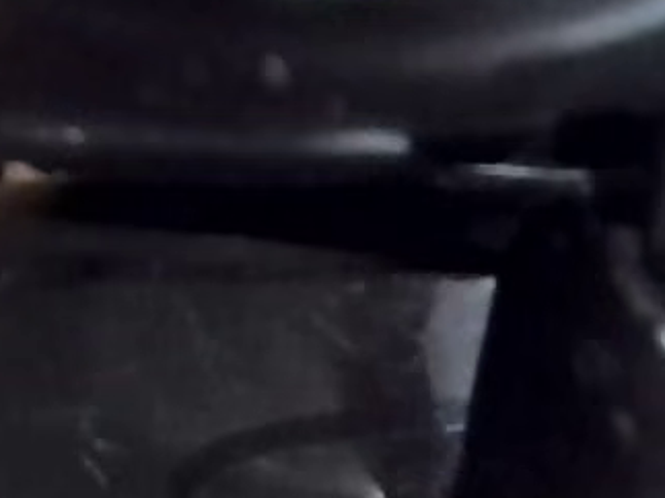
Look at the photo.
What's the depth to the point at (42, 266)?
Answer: 9.4 cm from the camera.
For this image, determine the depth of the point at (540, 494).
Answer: Looks like 5.6 cm.
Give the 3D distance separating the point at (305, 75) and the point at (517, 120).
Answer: I'd say 1.8 cm.
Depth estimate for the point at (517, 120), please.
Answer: Close to 5.4 cm.
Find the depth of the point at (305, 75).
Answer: About 5.3 cm.
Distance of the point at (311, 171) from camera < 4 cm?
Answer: No
